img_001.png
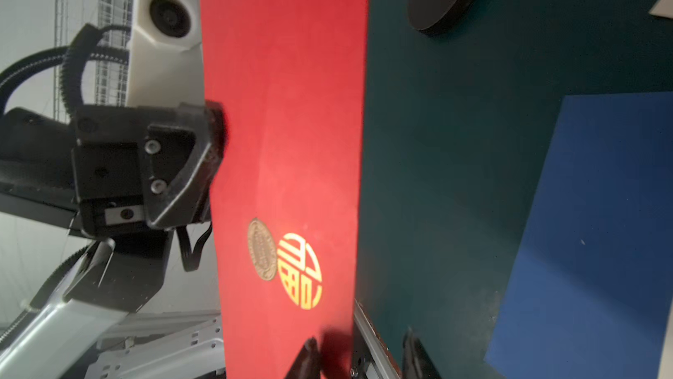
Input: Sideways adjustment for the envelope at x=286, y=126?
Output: Left: 25 mm.
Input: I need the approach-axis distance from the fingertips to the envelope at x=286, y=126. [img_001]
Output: About 38 mm.
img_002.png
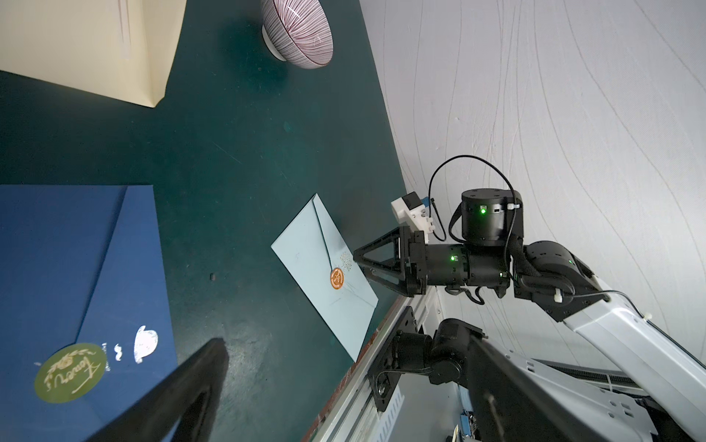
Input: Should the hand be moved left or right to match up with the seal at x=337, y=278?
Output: Left.
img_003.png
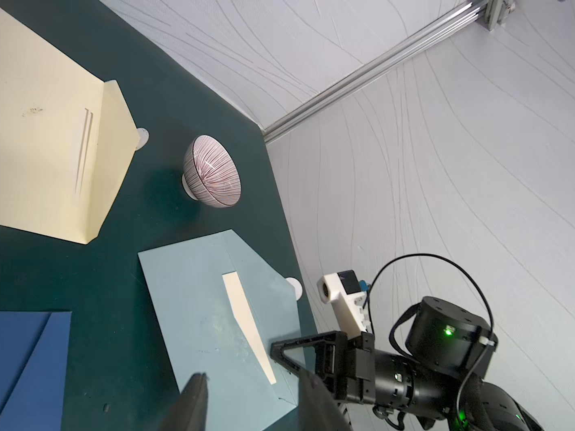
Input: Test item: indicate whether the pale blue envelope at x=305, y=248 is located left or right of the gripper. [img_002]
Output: Left.
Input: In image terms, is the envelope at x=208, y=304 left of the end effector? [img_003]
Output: Yes.
